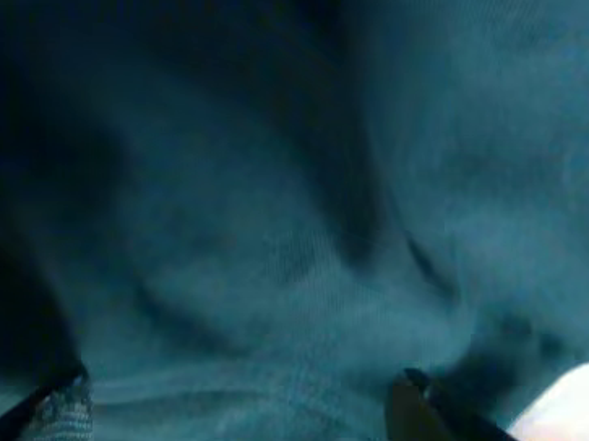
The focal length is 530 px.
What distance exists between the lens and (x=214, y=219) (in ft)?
0.401

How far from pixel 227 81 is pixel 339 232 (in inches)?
2.01

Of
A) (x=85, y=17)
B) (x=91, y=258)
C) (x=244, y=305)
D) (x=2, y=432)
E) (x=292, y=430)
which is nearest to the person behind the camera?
(x=2, y=432)

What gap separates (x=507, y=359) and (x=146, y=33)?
0.174 meters

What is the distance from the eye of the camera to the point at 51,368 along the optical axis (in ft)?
0.397

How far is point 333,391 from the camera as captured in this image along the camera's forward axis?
171 millimetres

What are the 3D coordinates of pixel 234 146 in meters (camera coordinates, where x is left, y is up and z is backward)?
(0.014, 0.016, -0.116)

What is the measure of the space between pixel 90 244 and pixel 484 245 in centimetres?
11.8

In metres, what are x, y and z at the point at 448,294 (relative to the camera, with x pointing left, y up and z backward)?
(-0.048, -0.023, -0.173)

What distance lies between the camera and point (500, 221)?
0.167m

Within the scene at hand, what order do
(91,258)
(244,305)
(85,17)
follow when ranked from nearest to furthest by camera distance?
1. (85,17)
2. (91,258)
3. (244,305)

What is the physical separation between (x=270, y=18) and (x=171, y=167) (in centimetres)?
3.7

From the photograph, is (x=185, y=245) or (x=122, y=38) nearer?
(x=122, y=38)

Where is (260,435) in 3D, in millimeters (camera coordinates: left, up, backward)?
(11, -68, -168)

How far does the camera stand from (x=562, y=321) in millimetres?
207

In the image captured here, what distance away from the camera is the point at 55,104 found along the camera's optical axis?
0.315 ft

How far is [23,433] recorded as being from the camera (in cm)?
6.6

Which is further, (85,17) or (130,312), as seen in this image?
(130,312)

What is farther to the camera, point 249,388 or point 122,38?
point 249,388

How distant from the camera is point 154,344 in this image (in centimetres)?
13.1

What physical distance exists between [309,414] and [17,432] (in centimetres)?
11.9

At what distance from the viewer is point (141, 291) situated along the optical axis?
0.402 ft
